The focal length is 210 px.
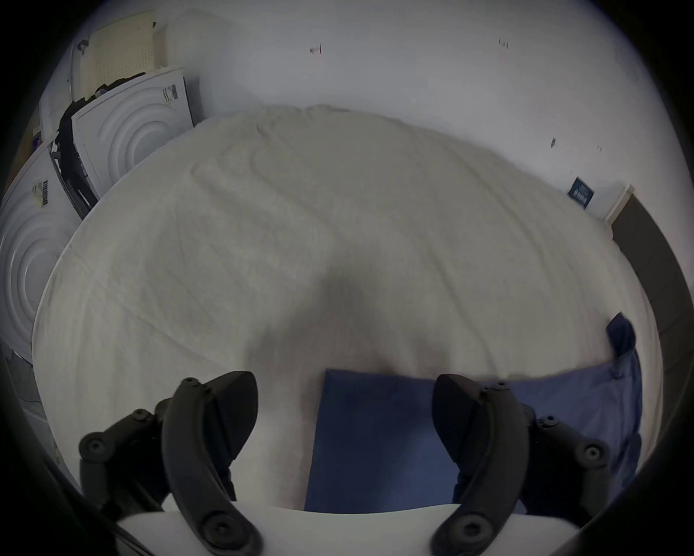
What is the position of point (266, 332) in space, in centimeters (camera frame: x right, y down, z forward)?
(-5.6, 3.6, 13.1)

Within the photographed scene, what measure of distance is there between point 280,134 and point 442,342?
470 millimetres

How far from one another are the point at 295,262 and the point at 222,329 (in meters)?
0.08

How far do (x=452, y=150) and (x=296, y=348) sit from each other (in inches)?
21.57

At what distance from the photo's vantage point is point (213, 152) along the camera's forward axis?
0.30 m

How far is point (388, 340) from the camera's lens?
134mm

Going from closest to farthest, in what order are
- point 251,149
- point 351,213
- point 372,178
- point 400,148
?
1. point 351,213
2. point 372,178
3. point 251,149
4. point 400,148

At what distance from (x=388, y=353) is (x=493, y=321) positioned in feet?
0.33

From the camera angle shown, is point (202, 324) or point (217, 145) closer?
point (202, 324)

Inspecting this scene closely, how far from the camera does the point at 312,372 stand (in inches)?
4.71

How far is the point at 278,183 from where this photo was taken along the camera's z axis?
228 mm

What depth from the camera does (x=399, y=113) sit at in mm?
586

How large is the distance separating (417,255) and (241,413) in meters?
0.17

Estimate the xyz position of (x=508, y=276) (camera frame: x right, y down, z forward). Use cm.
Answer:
(17.3, -0.3, 17.8)

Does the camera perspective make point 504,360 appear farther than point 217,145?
No

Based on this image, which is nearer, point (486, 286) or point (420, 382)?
point (420, 382)

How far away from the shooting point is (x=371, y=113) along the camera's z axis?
1.808 feet

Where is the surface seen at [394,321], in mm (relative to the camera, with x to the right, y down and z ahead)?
(34, 30, 142)

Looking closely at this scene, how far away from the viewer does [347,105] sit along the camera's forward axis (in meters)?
0.60

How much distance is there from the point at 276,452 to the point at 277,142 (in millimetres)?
437

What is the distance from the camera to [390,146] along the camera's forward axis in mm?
348

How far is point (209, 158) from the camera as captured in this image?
28.5cm

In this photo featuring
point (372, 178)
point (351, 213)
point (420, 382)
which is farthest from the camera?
point (372, 178)
